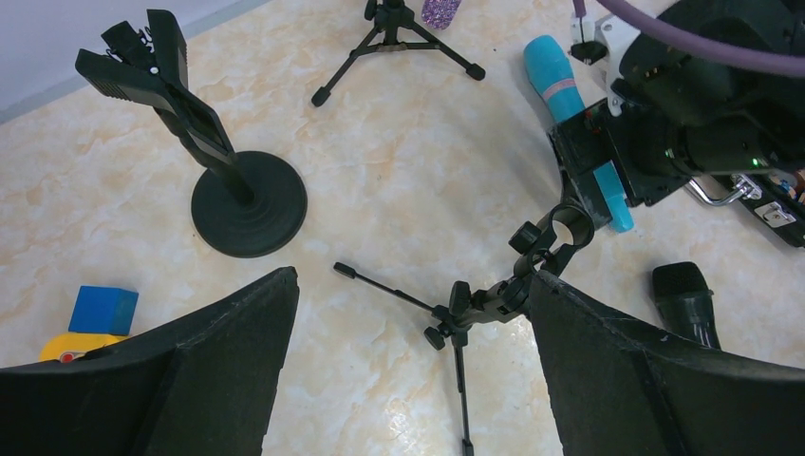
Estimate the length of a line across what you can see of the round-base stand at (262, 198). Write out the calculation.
Real span ≈ 10.8 cm
Edges: (199, 233), (300, 178)
Span in pixels = √((300 − 199)² + (233 − 178)²) = 115 px
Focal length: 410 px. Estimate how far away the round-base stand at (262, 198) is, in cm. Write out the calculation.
Depth = focal length × real span / span in pixels = 410 × 10.8 / 115 = 38.5 cm
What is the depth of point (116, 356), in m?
0.071
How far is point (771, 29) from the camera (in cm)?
20.7
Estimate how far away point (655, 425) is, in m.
0.071
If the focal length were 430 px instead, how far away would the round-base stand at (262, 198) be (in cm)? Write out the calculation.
Depth = focal length × real span / span in pixels = 430 × 10.8 / 115 = 40.4 cm
